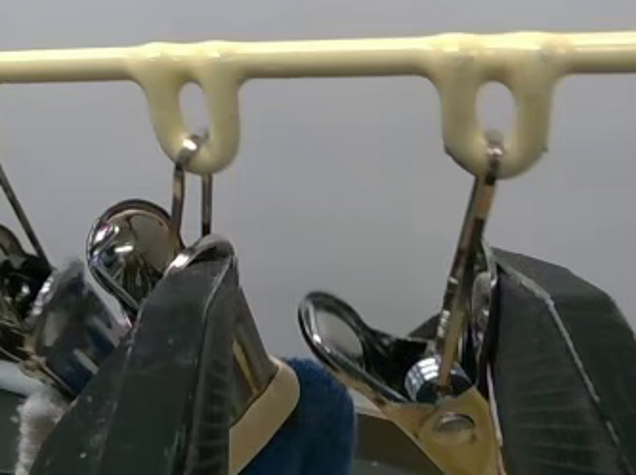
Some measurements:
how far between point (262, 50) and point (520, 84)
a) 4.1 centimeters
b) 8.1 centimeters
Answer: a) 4.1 centimeters
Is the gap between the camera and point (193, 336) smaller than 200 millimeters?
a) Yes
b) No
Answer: a) Yes
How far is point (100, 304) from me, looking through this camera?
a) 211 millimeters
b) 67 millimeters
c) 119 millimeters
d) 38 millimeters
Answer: c) 119 millimeters
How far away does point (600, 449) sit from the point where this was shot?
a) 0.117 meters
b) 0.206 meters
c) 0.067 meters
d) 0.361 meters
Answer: c) 0.067 meters
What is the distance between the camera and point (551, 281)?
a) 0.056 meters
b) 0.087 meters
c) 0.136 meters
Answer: b) 0.087 meters
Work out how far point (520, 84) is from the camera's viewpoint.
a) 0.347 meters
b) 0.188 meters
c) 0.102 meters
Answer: c) 0.102 meters
